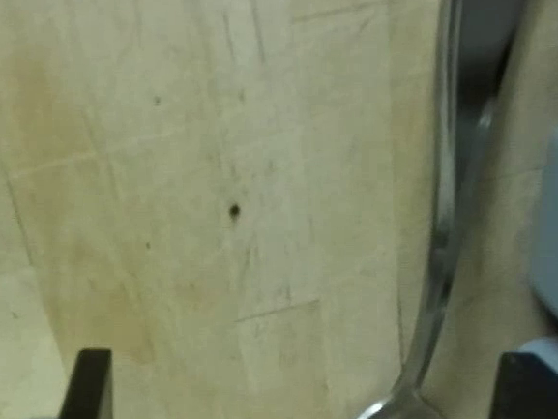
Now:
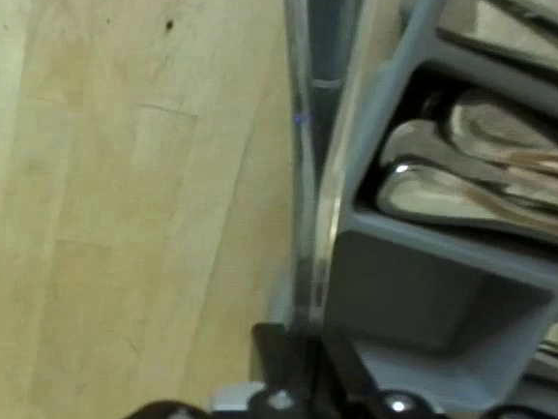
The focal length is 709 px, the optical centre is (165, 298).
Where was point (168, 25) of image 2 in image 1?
[233, 211]
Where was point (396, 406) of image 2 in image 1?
on the gripper
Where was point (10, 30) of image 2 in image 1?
[22, 316]
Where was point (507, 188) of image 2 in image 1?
out of view
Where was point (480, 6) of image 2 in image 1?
out of view
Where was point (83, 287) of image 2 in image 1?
out of view
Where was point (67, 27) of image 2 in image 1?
[96, 278]
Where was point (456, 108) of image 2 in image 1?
out of view
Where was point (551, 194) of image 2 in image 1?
out of view
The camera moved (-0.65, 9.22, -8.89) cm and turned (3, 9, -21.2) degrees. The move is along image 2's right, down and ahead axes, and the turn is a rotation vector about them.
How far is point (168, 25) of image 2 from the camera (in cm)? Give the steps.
In image 1: (233, 211)
Lens distortion: small
With the camera's turn undone = (233, 211) rotated by (-3, -9, 21.2) degrees = (144, 258)
Parallax in y = 258 - 25 = 233 px
Pixels from centre = 258 - 298 = -40 px
Depth = (focal length * move down - pixels from centre * move ahead) / parallax = (709 * 9.22 - (-40) * (-8.89)) / 233 = (6536.98 - 355.6) / 233 = 6181.38 / 233 = 26.5 cm
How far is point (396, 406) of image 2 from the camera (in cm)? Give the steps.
In image 1: it moves with the camera, so can't triangulate
Estimated depth ≈ 12.7 cm
